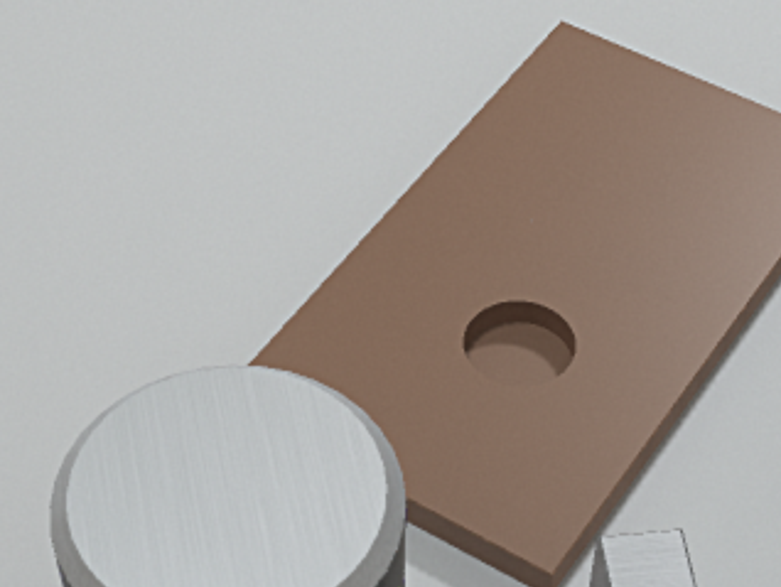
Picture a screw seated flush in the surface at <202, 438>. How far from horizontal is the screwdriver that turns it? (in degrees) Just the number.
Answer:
90
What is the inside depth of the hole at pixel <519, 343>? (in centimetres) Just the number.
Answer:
0.9
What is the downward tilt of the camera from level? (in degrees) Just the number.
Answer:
48
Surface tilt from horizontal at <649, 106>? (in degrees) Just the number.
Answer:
0
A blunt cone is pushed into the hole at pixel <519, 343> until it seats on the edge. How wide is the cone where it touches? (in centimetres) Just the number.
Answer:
3.3
